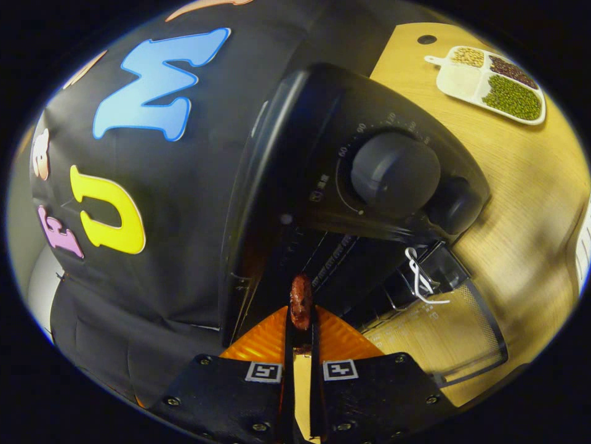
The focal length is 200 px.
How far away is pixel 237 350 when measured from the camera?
7.6 centimetres

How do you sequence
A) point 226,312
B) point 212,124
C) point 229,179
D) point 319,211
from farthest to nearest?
point 229,179 > point 212,124 > point 226,312 > point 319,211

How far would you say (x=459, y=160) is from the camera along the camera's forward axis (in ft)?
0.257

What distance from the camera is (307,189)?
0.072 m

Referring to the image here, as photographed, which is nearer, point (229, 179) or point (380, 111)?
point (380, 111)

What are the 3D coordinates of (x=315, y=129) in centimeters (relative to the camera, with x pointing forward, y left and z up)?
(5.8, -0.6, 3.5)

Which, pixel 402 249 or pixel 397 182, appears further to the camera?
pixel 402 249

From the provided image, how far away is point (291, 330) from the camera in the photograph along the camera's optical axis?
0.100 meters

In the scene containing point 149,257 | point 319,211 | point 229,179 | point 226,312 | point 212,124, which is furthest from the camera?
point 149,257

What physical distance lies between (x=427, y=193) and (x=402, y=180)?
0.019 metres

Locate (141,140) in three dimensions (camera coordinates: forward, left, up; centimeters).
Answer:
(28.7, 32.8, 19.8)

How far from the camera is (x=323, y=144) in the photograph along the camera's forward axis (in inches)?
2.44

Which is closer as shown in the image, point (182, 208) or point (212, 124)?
point (212, 124)

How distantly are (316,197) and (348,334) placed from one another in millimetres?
87

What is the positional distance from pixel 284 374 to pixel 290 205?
8.1 cm

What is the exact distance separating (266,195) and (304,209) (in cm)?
1.7

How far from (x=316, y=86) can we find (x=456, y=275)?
164 millimetres

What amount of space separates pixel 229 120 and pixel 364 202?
1.131ft

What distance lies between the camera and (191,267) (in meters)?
0.520

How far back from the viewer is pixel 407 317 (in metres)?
0.168

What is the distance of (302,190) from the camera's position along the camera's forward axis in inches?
2.85

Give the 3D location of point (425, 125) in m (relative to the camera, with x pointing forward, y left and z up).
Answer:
(0.061, -0.056, 0.048)

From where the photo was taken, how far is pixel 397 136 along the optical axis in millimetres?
56
